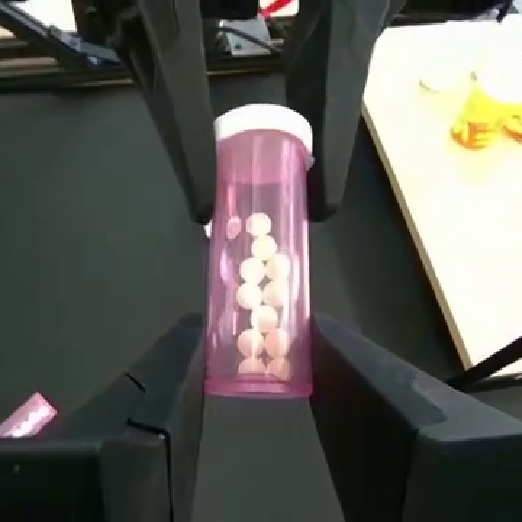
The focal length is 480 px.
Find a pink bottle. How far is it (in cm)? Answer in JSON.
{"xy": [257, 340], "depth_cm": 9.2}
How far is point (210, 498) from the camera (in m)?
0.334
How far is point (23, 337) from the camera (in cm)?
39.4
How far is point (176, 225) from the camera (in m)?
0.454
